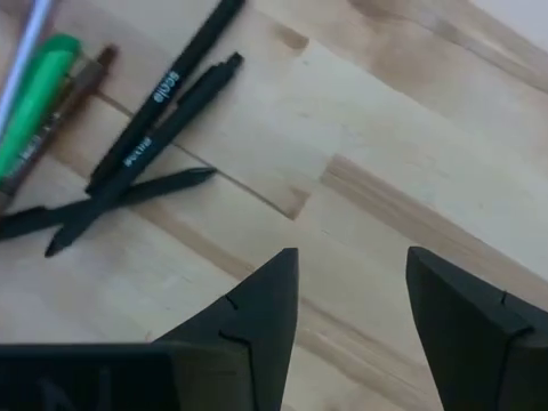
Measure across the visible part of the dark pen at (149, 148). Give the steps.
Physical size ≈ 15.6 cm
Edge pixels: (48, 256), (239, 54)
Size in pixels = √((239 - 48)² + (256 - 54)²) = 278 px
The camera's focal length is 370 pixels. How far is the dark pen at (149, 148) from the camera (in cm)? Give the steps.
Distance from the camera = focal length · physical size / size in pixels = 370 · 15.6 / 278 = 20.8 cm
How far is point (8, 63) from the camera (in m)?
0.214
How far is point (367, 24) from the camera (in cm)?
19.8
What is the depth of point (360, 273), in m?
0.200
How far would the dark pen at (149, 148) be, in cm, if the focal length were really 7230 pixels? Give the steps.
Distance from the camera = focal length · physical size / size in pixels = 7230 · 15.6 / 278 = 405.7 cm
